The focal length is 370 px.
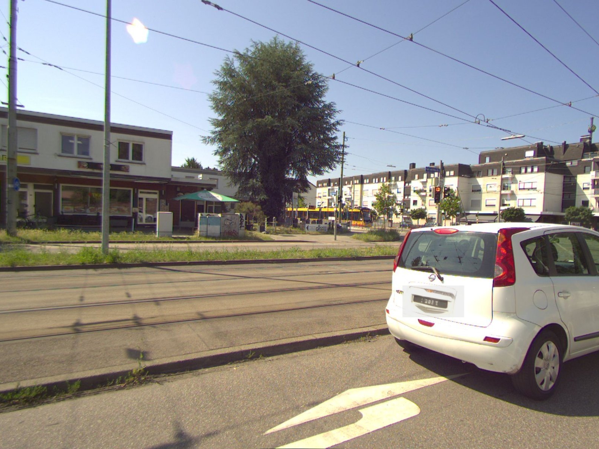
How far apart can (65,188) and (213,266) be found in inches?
1001

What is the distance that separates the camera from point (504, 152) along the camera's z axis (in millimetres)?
69889

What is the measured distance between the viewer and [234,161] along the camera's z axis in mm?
36678

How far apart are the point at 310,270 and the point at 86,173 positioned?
66.9 ft

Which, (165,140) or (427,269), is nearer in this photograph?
(427,269)

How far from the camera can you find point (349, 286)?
26.1ft

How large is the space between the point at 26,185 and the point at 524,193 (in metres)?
69.4

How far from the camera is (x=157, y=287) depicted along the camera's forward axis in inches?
281

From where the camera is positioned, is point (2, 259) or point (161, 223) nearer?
point (2, 259)

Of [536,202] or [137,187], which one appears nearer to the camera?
[137,187]

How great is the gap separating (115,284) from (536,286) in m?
7.00

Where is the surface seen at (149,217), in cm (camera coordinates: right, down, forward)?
(-1320, -54, 3246)

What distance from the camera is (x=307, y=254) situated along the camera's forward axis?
12.5 meters

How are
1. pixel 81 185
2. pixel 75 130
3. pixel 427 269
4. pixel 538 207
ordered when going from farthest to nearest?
pixel 538 207 → pixel 81 185 → pixel 75 130 → pixel 427 269

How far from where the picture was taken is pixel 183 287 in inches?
282

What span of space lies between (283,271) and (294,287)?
205cm

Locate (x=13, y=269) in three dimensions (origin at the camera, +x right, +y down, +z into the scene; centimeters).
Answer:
(-643, 97, 830)

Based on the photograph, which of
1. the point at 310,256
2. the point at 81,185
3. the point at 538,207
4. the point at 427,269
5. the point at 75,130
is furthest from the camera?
the point at 538,207

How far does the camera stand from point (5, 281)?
23.4 feet

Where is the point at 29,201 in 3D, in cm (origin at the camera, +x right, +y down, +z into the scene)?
(-1825, -151, 2500)

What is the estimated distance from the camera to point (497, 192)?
61.0m

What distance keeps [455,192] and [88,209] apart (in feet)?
213

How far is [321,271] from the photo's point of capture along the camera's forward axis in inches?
389
